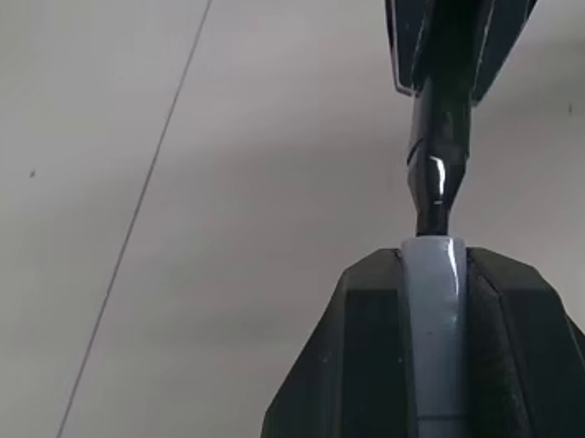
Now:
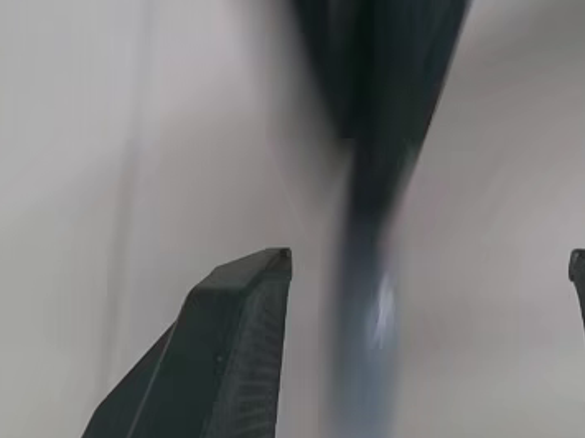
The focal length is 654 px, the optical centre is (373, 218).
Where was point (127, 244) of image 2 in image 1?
[137, 191]
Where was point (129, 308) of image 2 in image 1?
[129, 240]
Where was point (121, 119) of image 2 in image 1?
[150, 95]
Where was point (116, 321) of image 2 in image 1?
[115, 248]
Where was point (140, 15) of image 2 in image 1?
[184, 18]
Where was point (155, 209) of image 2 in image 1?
[167, 169]
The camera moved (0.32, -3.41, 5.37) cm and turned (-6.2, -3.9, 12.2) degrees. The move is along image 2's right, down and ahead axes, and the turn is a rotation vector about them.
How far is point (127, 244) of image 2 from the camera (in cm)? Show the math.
Match in image 1: (137, 191)
Lens distortion: small
Corrected for the turn = (137, 191) rotated by (6.2, 3.9, -12.2) degrees = (177, 167)
Parallax in y = 167 − 244 = -77 px
Pixels from centre = 167 − 218 = -51 px
Depth = (focal length × move down − pixels from centre × move ahead) ÷ parallax = (654 × (-3.41) − (-51) × 5.37) ÷ (-77) = (-2230.14 − (-273.87)) ÷ (-77) = -1956.27 ÷ (-77) = 25.4 cm
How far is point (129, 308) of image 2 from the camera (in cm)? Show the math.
Match in image 1: (129, 240)
Lens distortion: small
Corrected for the turn = (129, 240) rotated by (6.2, 3.9, -12.2) degrees = (181, 215)
Parallax in y = 215 − 308 = -93 px
Pixels from centre = 215 − 218 = -3 px
Depth = (focal length × move down − pixels from centre × move ahead) ÷ parallax = (654 × (-3.41) − (-3) × 5.37) ÷ (-93) = (-2230.14 − (-16.11)) ÷ (-93) = -2214.03 ÷ (-93) = 23.8 cm
